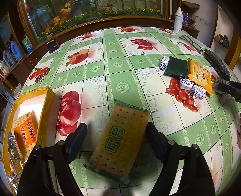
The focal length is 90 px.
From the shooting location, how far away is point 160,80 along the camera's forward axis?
0.526ft

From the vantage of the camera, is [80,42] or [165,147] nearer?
[165,147]

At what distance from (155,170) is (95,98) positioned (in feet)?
0.477

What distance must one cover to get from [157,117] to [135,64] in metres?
0.124

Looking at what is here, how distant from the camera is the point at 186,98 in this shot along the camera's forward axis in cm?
13.3

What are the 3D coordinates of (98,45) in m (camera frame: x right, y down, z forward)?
(-0.058, -0.180, 0.273)

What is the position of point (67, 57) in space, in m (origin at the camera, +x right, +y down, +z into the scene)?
(-0.162, -0.137, 0.259)

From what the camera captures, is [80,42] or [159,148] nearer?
[159,148]

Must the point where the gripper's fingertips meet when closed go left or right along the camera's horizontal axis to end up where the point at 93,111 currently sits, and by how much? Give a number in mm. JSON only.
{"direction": "left", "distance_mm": 35}

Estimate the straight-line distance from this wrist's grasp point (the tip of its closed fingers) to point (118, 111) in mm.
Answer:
24

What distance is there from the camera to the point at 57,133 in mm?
126

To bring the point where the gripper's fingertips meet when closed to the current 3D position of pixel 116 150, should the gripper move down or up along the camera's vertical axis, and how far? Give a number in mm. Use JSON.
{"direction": "down", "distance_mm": 22}

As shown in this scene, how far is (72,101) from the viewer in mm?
158

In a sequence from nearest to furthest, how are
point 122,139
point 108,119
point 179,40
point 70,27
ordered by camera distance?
1. point 122,139
2. point 108,119
3. point 179,40
4. point 70,27

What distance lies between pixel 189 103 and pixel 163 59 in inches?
3.99

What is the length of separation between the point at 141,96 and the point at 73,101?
0.393 feet

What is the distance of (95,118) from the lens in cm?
13.6

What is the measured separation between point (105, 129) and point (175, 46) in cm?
34.1

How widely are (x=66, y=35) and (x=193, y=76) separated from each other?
121.2 centimetres

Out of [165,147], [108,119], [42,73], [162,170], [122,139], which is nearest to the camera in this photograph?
[162,170]

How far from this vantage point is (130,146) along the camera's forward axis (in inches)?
3.67

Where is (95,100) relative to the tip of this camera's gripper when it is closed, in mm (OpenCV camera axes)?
(-35, -33, 23)

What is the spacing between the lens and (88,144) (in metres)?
0.116

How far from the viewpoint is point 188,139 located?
9.7cm

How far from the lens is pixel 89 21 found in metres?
0.764

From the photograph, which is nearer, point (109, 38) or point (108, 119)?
point (108, 119)

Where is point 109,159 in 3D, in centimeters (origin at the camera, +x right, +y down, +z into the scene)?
(-0.7, 6.7, 8.7)
